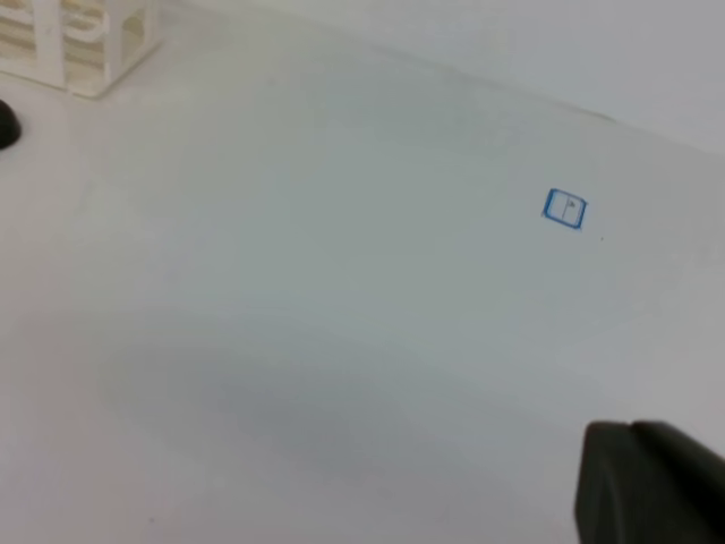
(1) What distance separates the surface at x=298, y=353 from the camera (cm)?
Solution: Roughly 31.2 centimeters
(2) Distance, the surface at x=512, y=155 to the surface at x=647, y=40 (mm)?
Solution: Roughly 156 millimeters
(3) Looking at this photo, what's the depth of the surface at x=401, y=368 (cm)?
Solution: Roughly 32.1 centimeters
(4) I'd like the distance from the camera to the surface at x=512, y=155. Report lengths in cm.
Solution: Roughly 49.3 centimeters
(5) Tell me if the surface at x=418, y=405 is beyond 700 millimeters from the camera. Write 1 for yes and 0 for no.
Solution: 0
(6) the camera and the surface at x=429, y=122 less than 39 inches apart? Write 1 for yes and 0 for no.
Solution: 1
